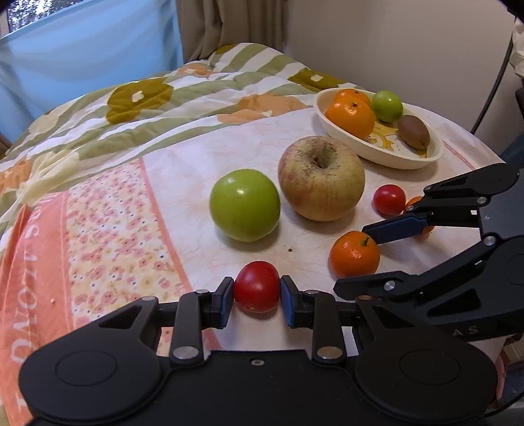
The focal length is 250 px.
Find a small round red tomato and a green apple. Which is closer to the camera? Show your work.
Small round red tomato: pixel (257, 284), depth ≈ 14.6 cm
Green apple: pixel (244, 202), depth ≈ 17.2 cm
Comparison: 14.6 < 17.2
Closer to the camera: small round red tomato
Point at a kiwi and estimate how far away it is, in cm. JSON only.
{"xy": [413, 132], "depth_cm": 27.1}
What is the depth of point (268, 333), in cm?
15.6
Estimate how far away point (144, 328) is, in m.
0.071
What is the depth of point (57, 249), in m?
0.186
